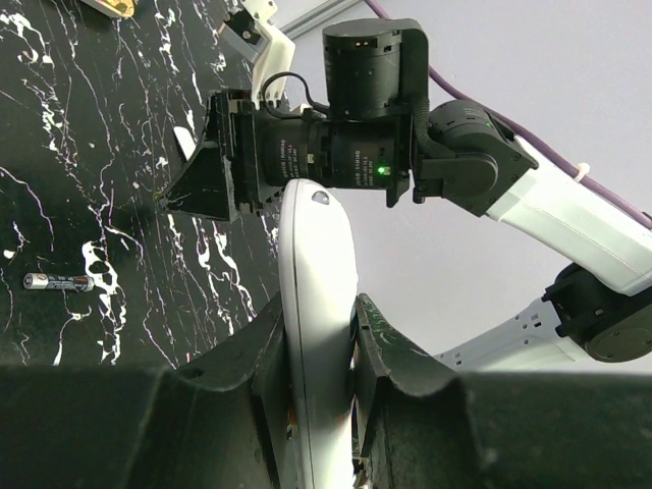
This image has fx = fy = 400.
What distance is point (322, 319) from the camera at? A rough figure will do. About 10 cm.
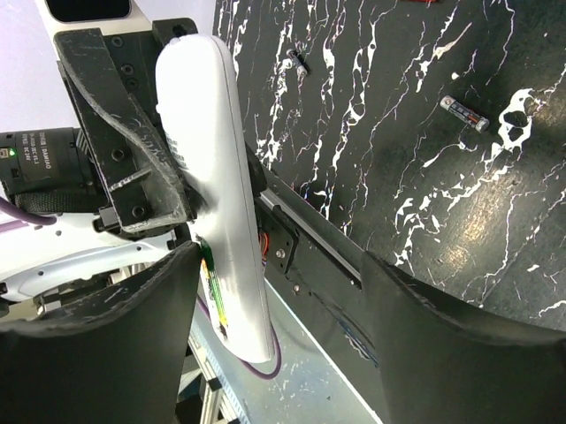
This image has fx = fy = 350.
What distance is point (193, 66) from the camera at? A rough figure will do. About 11 cm.
